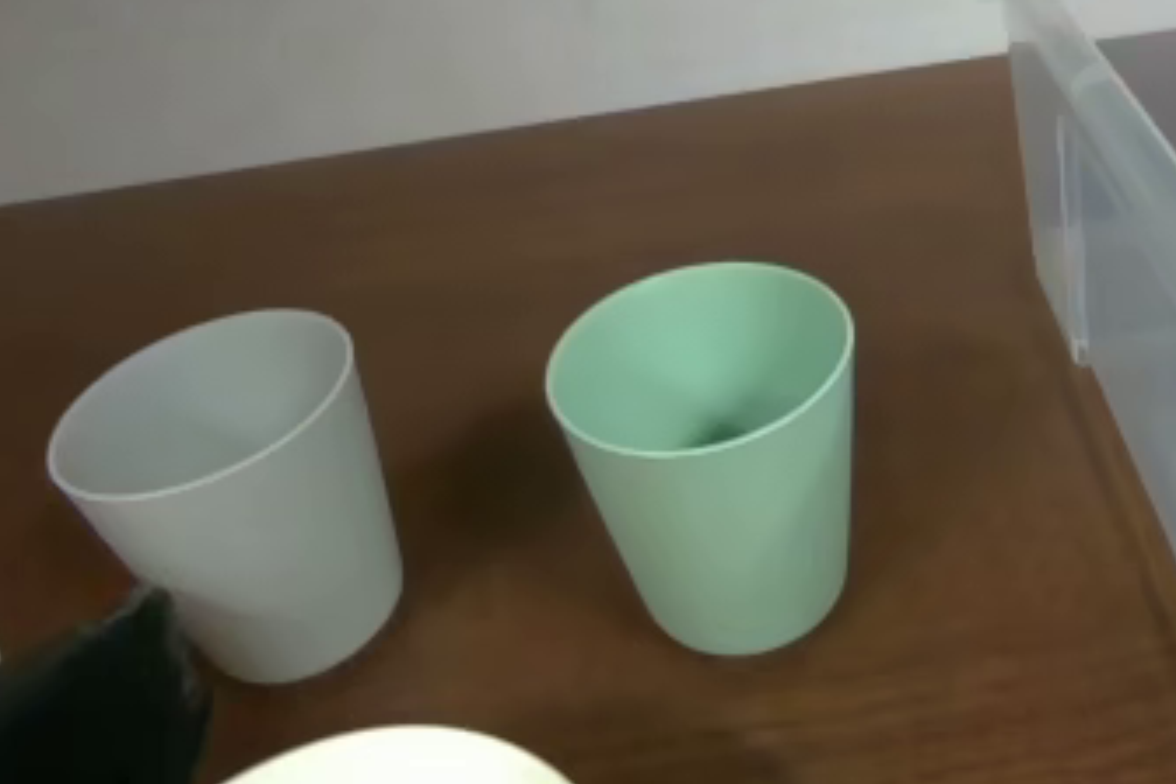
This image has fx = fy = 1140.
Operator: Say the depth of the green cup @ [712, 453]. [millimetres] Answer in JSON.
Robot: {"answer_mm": 250}
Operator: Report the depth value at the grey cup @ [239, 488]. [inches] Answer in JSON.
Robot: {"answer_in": 10.6}
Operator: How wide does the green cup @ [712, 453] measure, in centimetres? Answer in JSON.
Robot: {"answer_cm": 6.7}
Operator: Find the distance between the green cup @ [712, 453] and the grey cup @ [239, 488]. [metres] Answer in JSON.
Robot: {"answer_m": 0.116}
